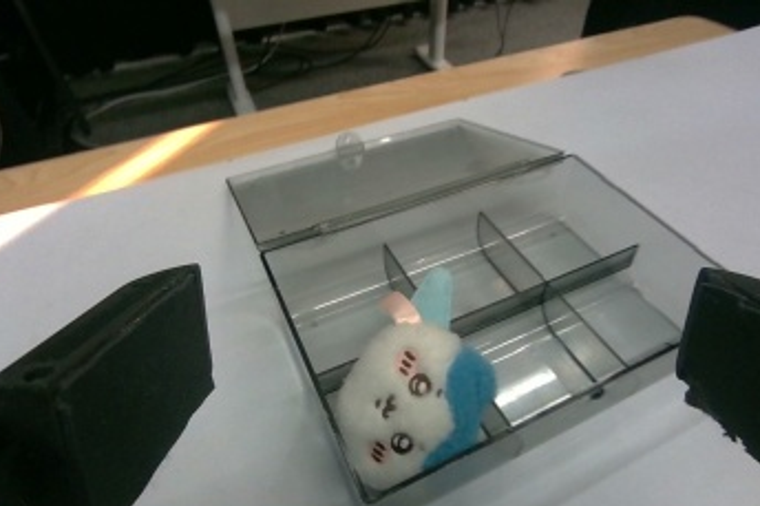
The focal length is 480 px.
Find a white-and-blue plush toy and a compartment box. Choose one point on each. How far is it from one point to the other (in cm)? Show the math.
White-and-blue plush toy: pixel (418, 385), depth ~ 17.5 cm
Compartment box: pixel (451, 195), depth ~ 25.9 cm
Difference across the image ~ 8.4 cm
Depth difference = 25.9 - 17.5 = 8.4 cm
Distance = sqrt(difference across the image**2 + depth difference**2) = sqrt(8.4**2 + 8.4**2) = 11.9 cm
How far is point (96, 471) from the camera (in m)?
0.060
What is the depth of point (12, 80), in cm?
130.4
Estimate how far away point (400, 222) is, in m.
0.252
